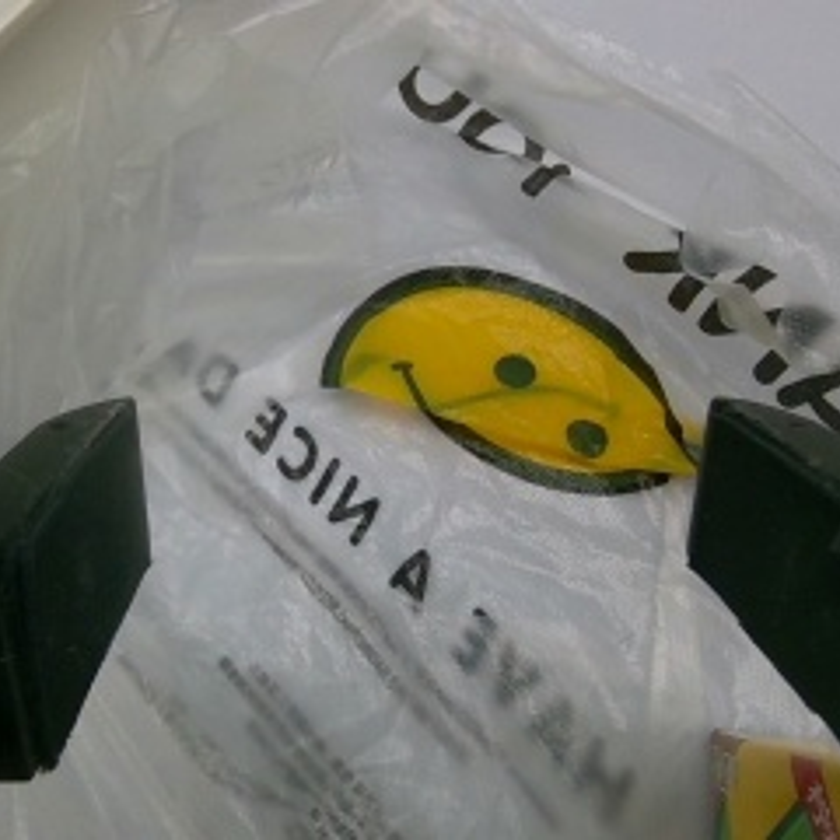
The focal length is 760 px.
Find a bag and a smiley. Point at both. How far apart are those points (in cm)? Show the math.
Bag: at (421, 246), depth ≈ 23.4 cm
Smiley: at (467, 344), depth ≈ 22.3 cm
Gap across the image ≈ 3.4 cm
Depth gap = 23.4 − 22.3 = 1.1 cm
Straight-line distance = √(gap across the image² + depth gap²) = √(3.4² + 1.1²) = 3.6 cm
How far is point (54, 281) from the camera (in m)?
0.210
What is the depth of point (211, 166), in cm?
23.4
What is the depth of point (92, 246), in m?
0.216
